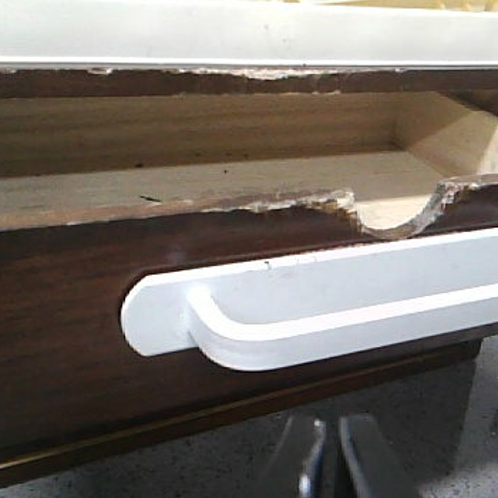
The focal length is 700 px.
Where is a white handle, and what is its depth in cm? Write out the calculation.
Pixel: (256, 316)
Edge pixels: (350, 246), (365, 349)
Size in pixels = sqrt((365 - 350)^2 + (349 - 246)^2) = 104 px
Real size: about 3.8 cm
Distance = focal length * real size / size in pixels = 700 * 3.8 / 104 = 25.6 cm
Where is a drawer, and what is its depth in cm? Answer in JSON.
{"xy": [39, 330], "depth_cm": 22.0}
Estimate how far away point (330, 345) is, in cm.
23.4
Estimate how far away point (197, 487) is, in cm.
38.1
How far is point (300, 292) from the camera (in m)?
0.245
